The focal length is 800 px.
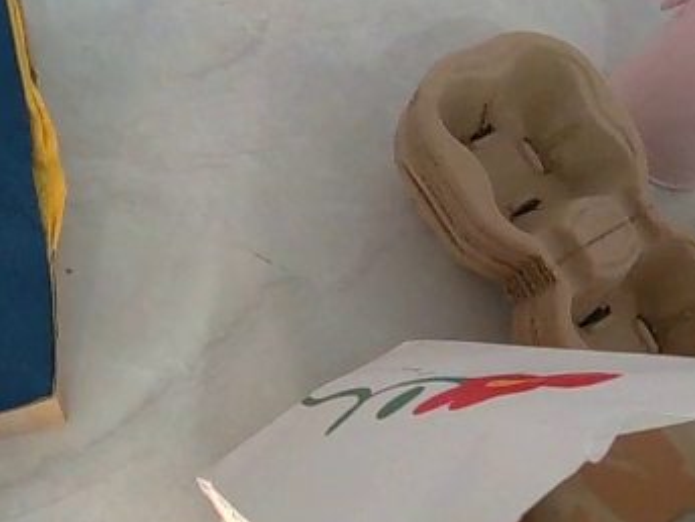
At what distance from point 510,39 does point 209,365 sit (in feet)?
0.689

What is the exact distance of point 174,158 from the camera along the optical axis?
405 mm

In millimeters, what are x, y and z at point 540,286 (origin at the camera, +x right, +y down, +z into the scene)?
(87, 11, 353)

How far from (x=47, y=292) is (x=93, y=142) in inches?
3.98

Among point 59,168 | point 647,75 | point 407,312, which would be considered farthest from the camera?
point 647,75

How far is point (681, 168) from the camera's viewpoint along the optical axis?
46.4cm

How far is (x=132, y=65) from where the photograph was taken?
1.370 ft

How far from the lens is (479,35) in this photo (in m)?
0.486

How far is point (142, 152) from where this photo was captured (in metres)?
0.402

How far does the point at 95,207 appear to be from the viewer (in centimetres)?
38.6

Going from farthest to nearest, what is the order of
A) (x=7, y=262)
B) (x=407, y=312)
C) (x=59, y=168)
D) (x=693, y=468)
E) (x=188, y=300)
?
(x=407, y=312) > (x=188, y=300) > (x=59, y=168) > (x=7, y=262) > (x=693, y=468)

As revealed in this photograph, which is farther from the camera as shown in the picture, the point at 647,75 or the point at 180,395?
the point at 647,75

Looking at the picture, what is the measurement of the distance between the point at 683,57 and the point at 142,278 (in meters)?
0.301

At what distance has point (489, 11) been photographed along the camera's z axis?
495 mm

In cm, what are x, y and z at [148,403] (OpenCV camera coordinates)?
(-8.9, 6.4, 36.1)

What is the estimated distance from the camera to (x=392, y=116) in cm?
44.9

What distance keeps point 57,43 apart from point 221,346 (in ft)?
0.574

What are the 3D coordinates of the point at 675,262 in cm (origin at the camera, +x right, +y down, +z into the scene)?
(15.9, 0.0, 37.4)

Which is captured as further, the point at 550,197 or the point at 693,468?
the point at 550,197

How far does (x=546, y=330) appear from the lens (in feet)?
1.130

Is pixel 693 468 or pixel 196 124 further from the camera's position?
pixel 196 124

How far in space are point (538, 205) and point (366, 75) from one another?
0.127 metres

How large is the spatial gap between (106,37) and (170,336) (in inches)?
6.36
